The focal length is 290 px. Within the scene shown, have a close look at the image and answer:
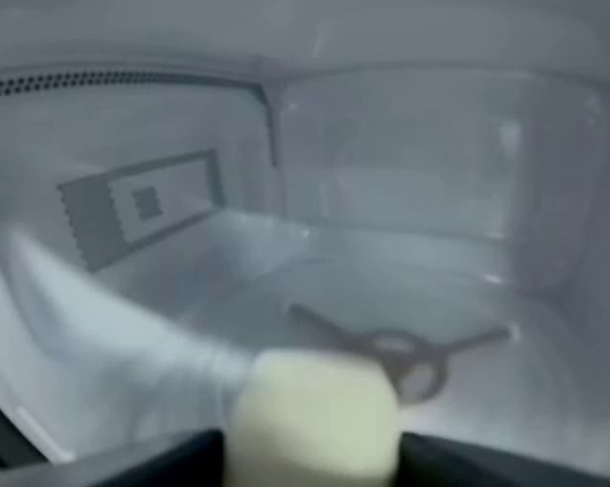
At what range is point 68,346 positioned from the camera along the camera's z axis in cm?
12.2

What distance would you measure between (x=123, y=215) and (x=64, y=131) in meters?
0.066

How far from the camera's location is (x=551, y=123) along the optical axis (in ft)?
0.623

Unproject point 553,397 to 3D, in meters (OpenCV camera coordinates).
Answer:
(0.142, 0.081, 0.118)

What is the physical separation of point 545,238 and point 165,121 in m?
0.318

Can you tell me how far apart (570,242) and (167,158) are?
13.05 inches

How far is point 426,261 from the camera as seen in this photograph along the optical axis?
0.261 metres

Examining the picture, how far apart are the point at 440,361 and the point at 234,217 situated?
218 mm

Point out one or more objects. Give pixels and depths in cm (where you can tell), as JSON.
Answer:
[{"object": "glass turntable", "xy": [405, 351]}, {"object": "open white microwave", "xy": [453, 156], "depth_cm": 23.9}]

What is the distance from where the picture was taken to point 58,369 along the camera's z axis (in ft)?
0.363

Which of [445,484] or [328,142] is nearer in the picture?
[445,484]

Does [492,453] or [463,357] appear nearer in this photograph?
[492,453]

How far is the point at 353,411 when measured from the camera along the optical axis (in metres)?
0.078

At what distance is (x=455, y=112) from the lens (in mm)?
224

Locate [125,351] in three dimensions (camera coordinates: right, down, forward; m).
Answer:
(-0.114, 0.065, 0.155)

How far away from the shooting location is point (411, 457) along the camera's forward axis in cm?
6.6

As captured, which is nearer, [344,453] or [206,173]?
[344,453]

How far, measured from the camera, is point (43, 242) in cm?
12.5
